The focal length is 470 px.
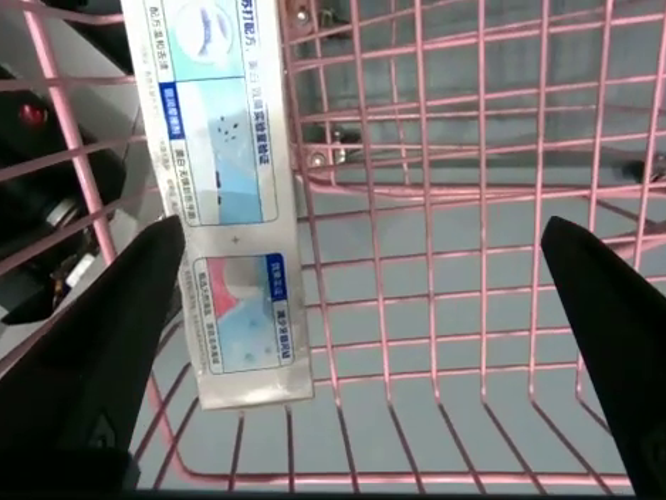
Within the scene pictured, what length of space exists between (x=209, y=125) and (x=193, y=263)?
4.4 centimetres

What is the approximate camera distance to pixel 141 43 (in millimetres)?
129

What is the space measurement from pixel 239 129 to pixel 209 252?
1.57 inches

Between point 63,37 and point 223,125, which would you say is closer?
point 223,125

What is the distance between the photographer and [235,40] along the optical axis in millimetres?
131

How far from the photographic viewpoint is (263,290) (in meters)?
0.15

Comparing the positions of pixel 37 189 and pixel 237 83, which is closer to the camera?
pixel 237 83

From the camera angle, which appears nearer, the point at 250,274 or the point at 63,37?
the point at 250,274

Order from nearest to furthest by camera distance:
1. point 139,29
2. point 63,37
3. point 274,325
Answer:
point 139,29
point 274,325
point 63,37

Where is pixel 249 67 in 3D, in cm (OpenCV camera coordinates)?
(-2.4, -5.2, 13.3)

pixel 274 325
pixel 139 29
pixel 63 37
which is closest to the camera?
pixel 139 29

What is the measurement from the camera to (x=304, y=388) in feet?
0.56

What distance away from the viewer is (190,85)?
13.3cm

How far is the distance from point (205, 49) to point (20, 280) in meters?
0.80

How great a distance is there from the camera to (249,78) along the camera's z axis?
0.13 metres

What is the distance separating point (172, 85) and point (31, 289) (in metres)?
0.78

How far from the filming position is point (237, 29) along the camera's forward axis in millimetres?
130

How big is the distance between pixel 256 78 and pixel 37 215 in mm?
610

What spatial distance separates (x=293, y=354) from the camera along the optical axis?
166 mm

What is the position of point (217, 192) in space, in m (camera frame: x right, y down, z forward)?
(-0.036, -0.018, 0.144)

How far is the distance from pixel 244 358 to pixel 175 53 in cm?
10.0

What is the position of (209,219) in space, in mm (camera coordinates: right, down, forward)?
(-39, -9, 146)

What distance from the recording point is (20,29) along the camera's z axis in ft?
1.83
